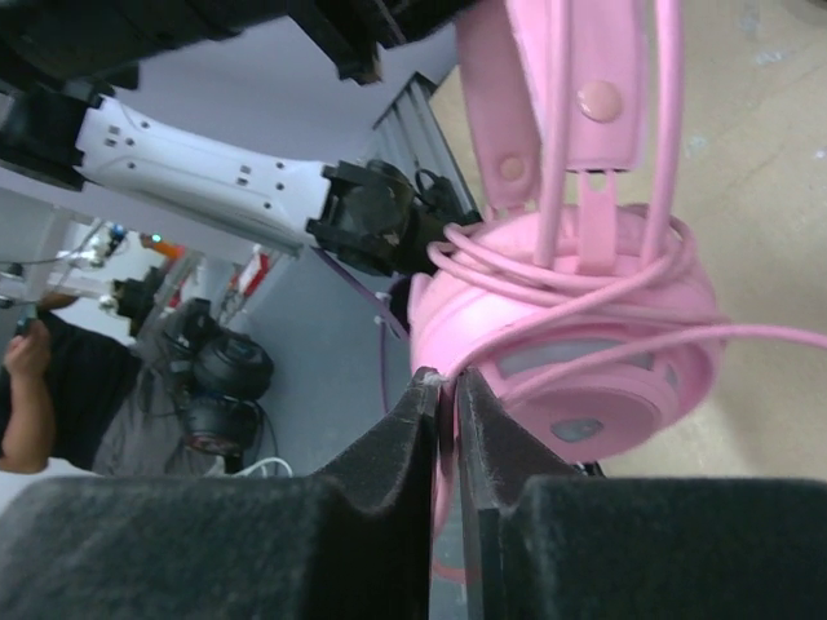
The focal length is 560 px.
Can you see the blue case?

No.

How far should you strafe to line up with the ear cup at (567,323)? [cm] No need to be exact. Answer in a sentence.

Lining my fingers up with the ear cup at (567,323) takes a sideways move of 3cm to the right.

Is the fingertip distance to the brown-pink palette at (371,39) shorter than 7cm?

I don't see any brown-pink palette in this image.

